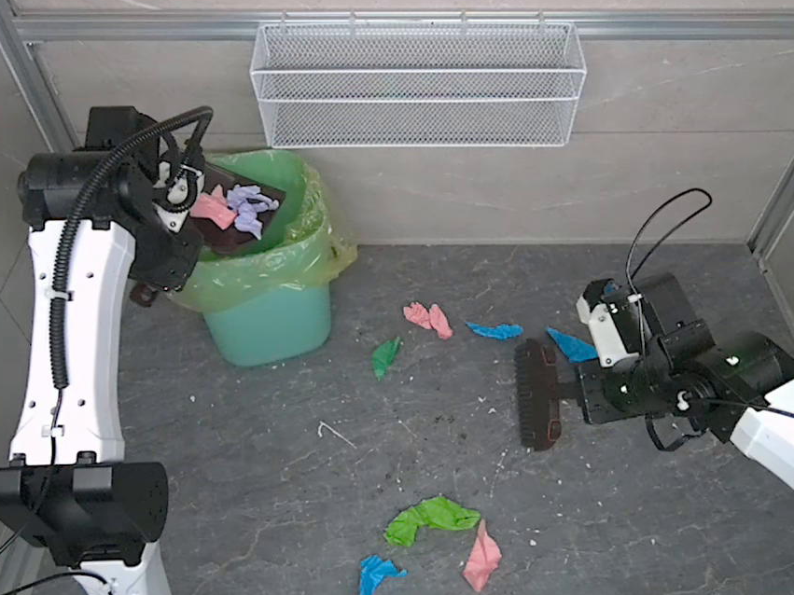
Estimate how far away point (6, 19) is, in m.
0.908
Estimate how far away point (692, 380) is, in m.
0.548
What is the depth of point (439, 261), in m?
1.217
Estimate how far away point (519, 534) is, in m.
0.902
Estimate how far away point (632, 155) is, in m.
1.113
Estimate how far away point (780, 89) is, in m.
1.034
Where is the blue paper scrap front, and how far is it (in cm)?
(374, 570), 85.2 cm
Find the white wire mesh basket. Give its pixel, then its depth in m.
(309, 96), 0.955 m
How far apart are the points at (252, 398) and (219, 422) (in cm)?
5.8
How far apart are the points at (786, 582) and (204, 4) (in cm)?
107.3
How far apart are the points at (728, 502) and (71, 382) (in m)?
0.845
